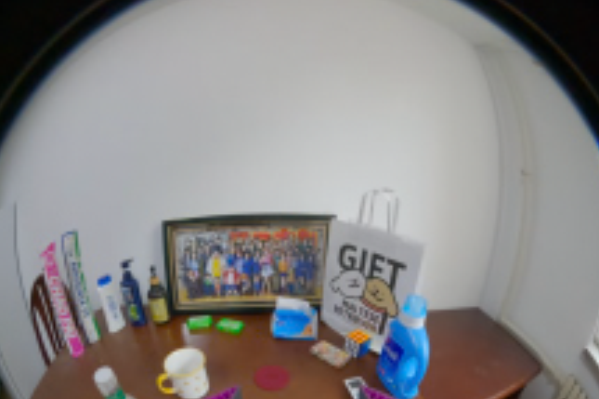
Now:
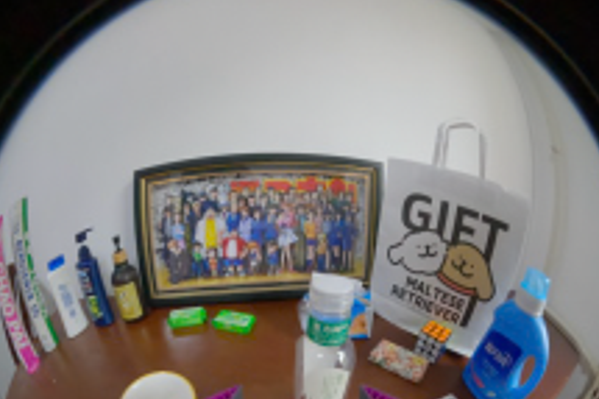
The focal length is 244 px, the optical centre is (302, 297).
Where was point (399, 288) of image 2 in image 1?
[338, 307]
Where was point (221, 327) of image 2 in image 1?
[221, 329]
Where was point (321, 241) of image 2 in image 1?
[291, 273]
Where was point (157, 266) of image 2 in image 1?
[179, 287]
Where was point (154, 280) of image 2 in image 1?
[177, 296]
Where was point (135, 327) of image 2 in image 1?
[162, 328]
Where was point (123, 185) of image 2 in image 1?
[152, 228]
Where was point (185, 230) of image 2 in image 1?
[199, 264]
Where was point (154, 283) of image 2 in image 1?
[177, 298]
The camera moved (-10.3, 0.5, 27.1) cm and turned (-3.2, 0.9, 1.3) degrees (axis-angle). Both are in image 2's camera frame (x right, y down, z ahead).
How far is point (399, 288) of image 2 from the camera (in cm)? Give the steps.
Match in image 1: (338, 307)
Lens distortion: too large to triangulate
Depth by eye ~ 48.1 cm
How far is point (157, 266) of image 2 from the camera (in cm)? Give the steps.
Match in image 1: (179, 287)
Lens distortion: too large to triangulate
Depth by eye ~ 50.8 cm
